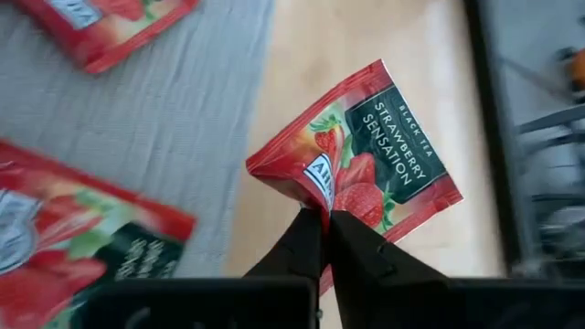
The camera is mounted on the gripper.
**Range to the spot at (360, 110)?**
About 12.3 centimetres.

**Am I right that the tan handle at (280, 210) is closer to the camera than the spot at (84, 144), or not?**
Tan handle not found.

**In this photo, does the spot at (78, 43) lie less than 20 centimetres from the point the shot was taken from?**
Yes.

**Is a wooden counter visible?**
Yes.

